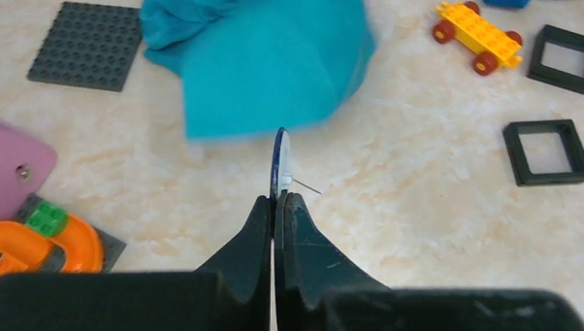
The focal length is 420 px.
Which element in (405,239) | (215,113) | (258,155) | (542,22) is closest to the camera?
(215,113)

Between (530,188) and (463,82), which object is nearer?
(530,188)

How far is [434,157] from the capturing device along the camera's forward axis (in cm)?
47.0

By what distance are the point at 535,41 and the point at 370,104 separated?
0.23 metres

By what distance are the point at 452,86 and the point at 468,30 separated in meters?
0.07

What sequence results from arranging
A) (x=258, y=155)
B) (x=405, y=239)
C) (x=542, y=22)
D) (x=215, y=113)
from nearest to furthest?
1. (x=215, y=113)
2. (x=405, y=239)
3. (x=258, y=155)
4. (x=542, y=22)

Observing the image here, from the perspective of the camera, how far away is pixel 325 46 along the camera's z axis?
1.251ft

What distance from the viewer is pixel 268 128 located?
35.8cm

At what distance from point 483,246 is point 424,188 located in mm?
81

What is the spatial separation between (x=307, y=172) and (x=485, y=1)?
1.087 feet

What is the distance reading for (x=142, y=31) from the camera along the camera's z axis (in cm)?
54.0

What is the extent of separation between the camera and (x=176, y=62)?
517 mm

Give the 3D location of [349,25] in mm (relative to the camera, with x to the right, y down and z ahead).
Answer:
(53, -130, 386)

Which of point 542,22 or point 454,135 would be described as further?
point 542,22

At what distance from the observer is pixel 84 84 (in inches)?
20.26

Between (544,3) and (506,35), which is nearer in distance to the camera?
(506,35)

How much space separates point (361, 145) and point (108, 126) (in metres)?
0.30

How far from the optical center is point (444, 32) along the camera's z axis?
1.677ft

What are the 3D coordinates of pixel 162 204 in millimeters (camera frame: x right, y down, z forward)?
(-142, 42, 458)

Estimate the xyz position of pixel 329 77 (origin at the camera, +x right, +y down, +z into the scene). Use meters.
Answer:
(0.033, -0.079, 0.372)

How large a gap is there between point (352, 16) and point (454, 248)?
9.91 inches

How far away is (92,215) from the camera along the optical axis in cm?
45.5

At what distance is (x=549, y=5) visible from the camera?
0.55 meters
